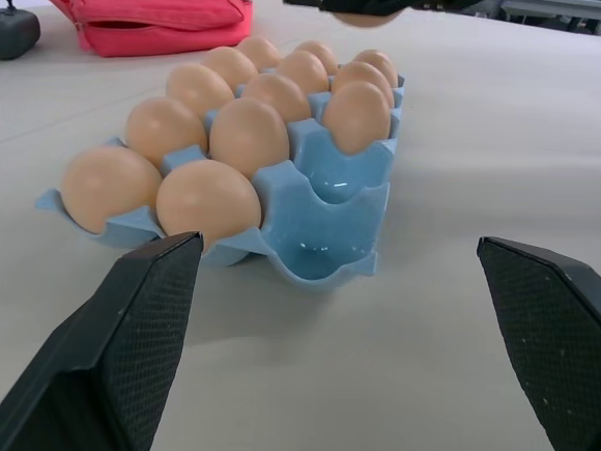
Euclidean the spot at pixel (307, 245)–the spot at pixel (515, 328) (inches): 3.9
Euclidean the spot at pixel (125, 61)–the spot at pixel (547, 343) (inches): 17.2
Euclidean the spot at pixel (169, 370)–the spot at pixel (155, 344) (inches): 0.4
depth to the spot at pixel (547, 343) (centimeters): 7.2
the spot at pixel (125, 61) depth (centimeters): 40.4
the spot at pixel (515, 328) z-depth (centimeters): 8.4
